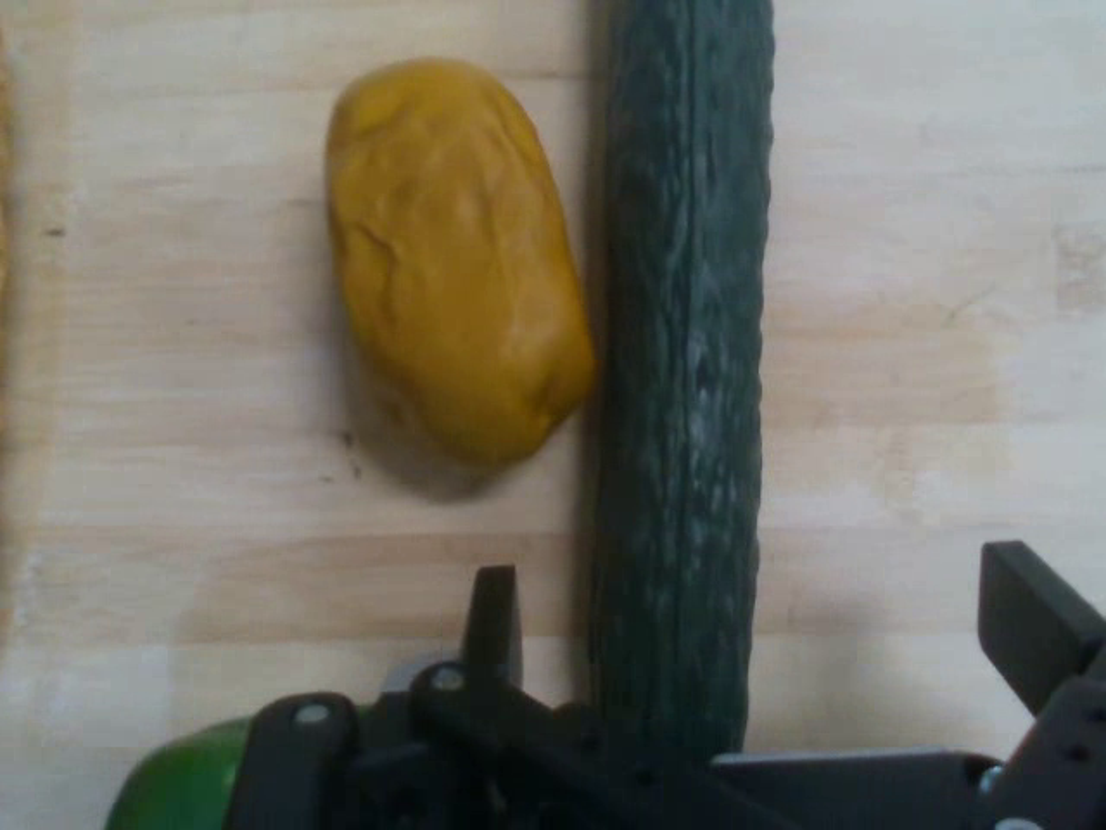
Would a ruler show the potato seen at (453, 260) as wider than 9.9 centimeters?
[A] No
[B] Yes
[A] No
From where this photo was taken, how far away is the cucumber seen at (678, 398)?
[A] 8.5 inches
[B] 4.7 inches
[A] 8.5 inches
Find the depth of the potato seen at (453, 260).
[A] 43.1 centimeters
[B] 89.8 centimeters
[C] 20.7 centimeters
[C] 20.7 centimeters
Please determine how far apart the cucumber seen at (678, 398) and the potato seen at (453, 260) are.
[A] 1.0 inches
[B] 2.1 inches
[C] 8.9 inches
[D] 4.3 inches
[B] 2.1 inches
